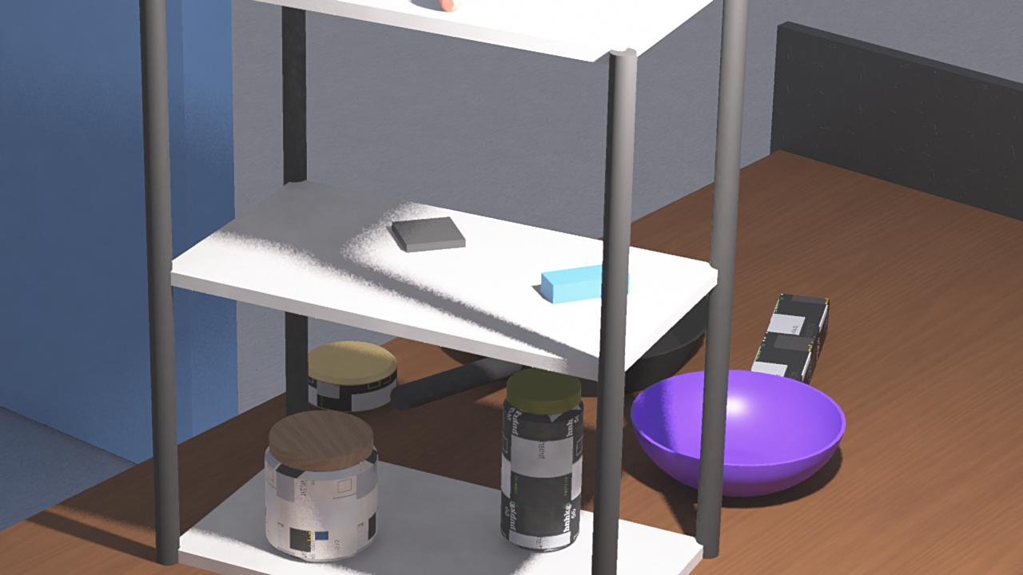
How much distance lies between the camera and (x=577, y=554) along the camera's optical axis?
8.084 feet

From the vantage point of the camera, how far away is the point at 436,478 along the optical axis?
2578 millimetres

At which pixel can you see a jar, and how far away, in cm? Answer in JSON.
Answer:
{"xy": [542, 459], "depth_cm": 242.7}

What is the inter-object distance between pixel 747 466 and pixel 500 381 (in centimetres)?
33.5

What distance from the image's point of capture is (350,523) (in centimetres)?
243.2

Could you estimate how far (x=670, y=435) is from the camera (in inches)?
104.25

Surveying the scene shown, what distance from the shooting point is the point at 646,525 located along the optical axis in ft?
8.235

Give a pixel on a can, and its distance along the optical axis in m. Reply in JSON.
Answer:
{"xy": [351, 377], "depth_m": 2.698}

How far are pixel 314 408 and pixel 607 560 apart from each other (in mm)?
521

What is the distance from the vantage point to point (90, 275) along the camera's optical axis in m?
4.122

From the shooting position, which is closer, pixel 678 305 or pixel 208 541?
pixel 678 305

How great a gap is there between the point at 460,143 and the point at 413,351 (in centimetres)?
249.0

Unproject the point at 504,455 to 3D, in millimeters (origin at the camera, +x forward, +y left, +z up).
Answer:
(2449, 5, -133)

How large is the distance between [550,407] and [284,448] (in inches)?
8.27

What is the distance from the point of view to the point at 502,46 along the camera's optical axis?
5.754m

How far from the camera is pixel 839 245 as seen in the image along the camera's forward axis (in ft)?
10.090

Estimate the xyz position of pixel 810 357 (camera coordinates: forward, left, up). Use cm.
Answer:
(276.1, -26.7, -6.3)

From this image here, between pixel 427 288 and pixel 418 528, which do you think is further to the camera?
pixel 418 528

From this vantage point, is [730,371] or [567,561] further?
[730,371]
